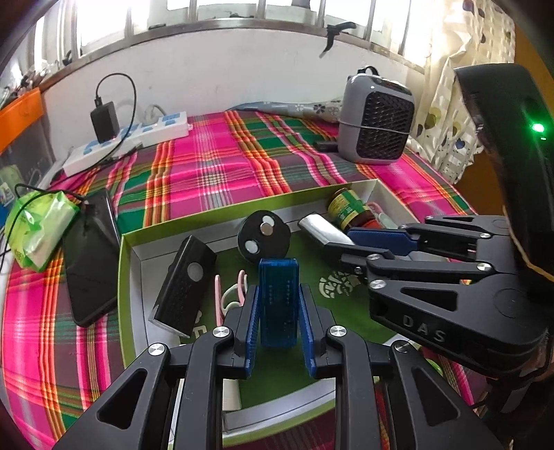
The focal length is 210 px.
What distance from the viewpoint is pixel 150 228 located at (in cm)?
13.5

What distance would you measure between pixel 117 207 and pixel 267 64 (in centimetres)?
39.8

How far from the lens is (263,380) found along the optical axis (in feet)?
0.36

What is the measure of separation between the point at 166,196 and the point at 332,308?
193 millimetres

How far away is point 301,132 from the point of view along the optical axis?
0.34 meters

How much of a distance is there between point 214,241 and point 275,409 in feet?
0.43

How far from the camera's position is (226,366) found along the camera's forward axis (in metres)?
0.06

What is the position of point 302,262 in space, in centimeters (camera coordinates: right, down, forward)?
(2.0, 2.1, 16.6)

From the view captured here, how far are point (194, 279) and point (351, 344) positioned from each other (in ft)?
0.33

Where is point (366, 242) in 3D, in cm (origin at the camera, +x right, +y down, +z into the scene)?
(6.7, 0.5, 14.9)

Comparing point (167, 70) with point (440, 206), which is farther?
point (167, 70)

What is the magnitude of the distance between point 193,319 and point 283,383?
0.07 metres

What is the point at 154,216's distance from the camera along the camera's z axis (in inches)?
7.29

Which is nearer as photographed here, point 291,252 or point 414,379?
point 414,379

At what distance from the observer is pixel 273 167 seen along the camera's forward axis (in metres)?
0.24

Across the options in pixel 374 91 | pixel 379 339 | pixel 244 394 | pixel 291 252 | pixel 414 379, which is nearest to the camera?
pixel 414 379

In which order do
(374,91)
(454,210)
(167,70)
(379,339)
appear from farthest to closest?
(167,70)
(454,210)
(374,91)
(379,339)

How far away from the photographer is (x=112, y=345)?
4.15 inches

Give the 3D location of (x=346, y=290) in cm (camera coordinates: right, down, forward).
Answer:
(5.3, 4.2, 15.3)

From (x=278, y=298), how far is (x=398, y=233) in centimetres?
8.9

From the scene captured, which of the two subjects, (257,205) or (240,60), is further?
(240,60)

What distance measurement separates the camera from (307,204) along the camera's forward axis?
0.18 m

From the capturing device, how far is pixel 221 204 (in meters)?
0.20
